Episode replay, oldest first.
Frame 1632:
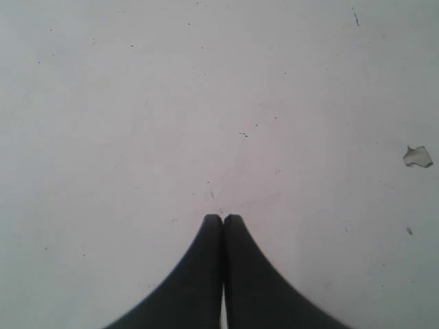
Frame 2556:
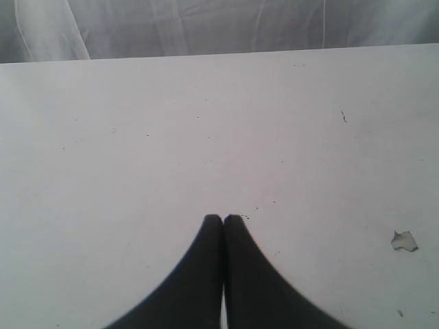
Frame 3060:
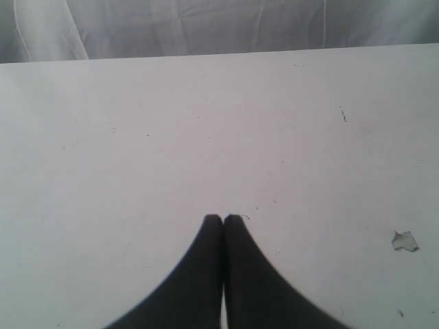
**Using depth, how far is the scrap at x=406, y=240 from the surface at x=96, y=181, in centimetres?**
About 32.4 cm.

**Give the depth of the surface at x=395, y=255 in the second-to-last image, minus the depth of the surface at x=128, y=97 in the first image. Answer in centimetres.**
-6.5 cm.

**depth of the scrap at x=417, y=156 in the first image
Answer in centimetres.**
About 27.3 cm.

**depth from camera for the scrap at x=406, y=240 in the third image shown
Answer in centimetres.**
About 29.8 cm.

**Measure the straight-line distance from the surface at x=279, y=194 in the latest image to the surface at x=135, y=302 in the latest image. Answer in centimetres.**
About 17.2 cm.

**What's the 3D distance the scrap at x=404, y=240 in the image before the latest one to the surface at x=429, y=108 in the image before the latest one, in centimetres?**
About 25.4 cm.

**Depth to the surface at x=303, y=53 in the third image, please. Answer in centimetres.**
About 66.3 cm.

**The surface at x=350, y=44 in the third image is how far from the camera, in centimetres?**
About 74.7 cm.

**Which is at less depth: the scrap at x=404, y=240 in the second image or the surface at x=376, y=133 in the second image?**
The scrap at x=404, y=240 in the second image.

